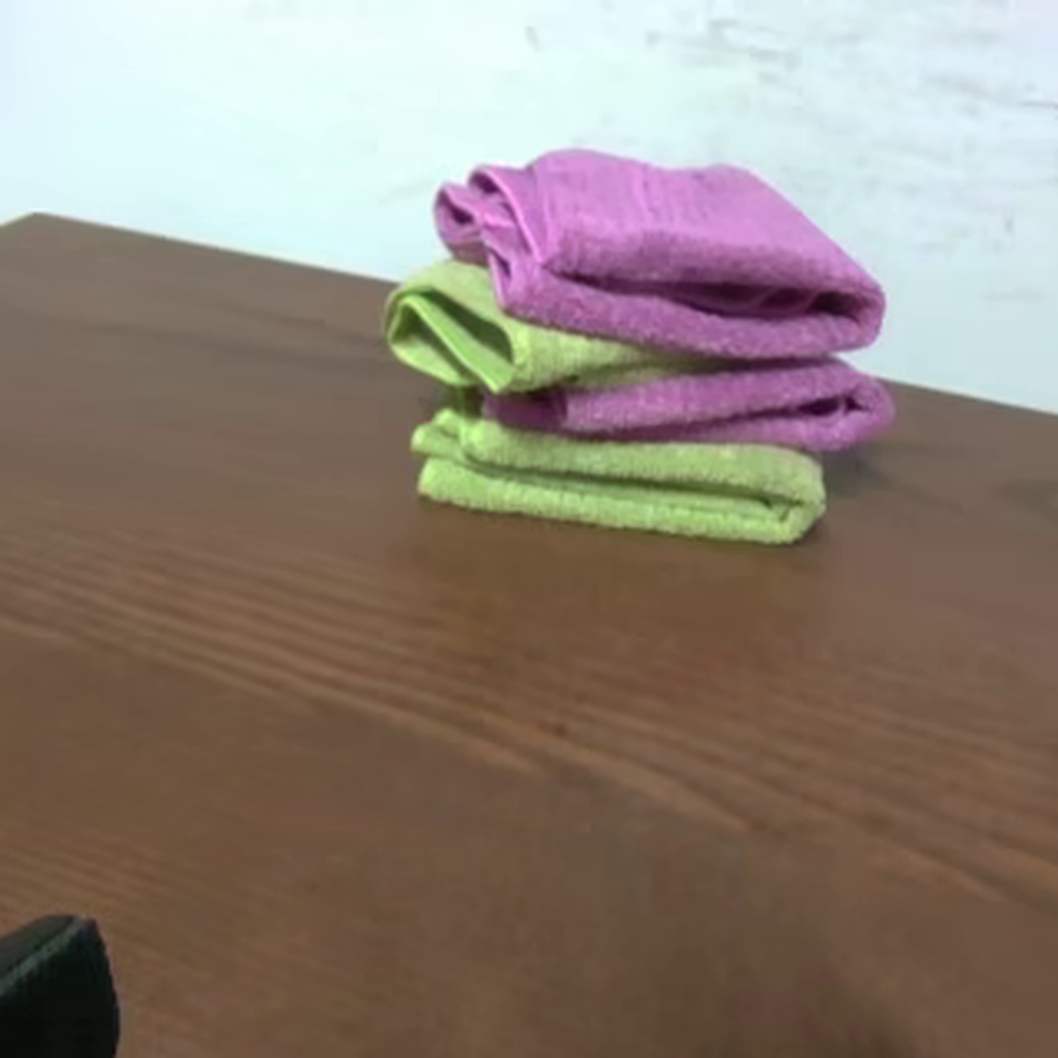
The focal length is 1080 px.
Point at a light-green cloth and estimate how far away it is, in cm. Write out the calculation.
Pixel: (718, 492)
Edges: (412, 442), (821, 510)
Apparent span = sqrt((821 - 412)^2 + (510 - 442)^2) = 415 px
Real span ≈ 16.4 cm
Depth = focal length * real span / apparent span = 1080 * 16.4 / 415 = 42.7 cm
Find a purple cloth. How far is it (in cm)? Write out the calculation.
Pixel: (645, 253)
Edges: (439, 229), (874, 278)
Apparent span = sqrt((874 - 439)^2 + (278 - 229)^2) = 438 px
Real span ≈ 16.2 cm
Depth = focal length * real span / apparent span = 1080 * 16.2 / 438 = 39.9 cm
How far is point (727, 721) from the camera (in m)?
0.349
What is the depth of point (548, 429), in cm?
40.4
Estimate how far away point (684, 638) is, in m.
0.381
